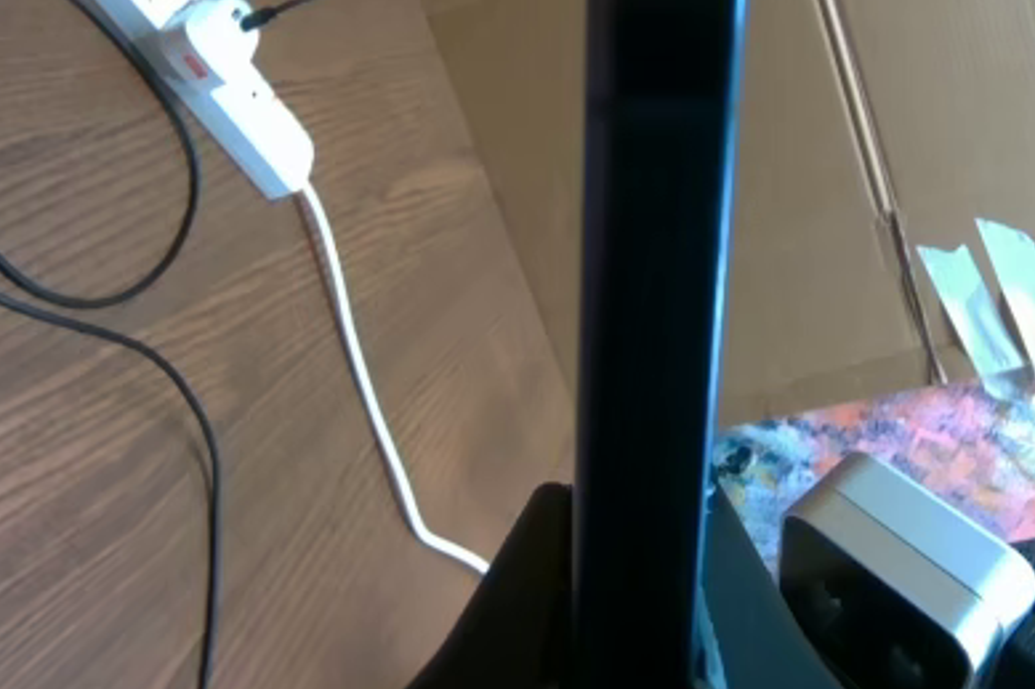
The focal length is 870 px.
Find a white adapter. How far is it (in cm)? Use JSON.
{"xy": [184, 30], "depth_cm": 53.2}
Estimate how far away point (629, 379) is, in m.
0.062
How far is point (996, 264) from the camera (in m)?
0.968
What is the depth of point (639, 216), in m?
0.059
